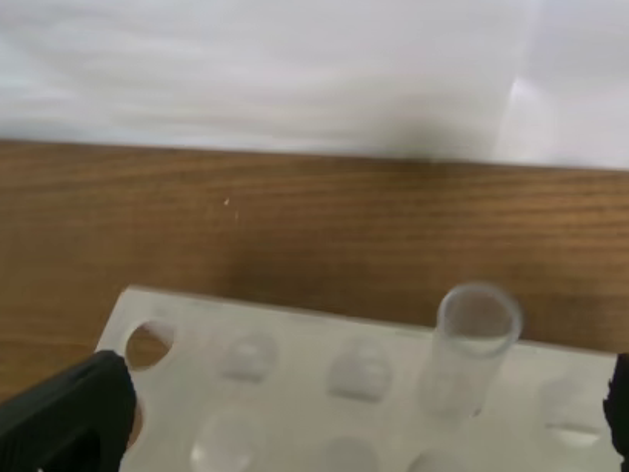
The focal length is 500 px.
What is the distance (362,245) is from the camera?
265 mm

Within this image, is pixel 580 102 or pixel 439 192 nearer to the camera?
pixel 580 102

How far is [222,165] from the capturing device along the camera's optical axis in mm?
308

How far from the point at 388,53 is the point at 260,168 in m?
0.107

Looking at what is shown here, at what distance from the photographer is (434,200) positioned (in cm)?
27.3

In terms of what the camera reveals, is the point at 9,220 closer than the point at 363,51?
No

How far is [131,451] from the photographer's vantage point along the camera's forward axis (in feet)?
0.468

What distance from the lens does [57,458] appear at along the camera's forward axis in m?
0.084

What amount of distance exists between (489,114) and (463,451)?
0.180 metres

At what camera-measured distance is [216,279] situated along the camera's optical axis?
0.267 meters

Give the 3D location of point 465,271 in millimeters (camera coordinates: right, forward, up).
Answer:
(76, 248, -18)

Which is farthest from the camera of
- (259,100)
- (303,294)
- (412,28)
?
(259,100)

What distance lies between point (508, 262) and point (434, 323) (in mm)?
51

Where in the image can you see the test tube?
[474, 351]

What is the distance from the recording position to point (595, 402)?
0.410ft

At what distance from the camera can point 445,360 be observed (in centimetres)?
13.7

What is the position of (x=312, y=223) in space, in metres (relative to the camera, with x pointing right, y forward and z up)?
(0.000, 0.276, 0.007)

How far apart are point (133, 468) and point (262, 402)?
0.038m
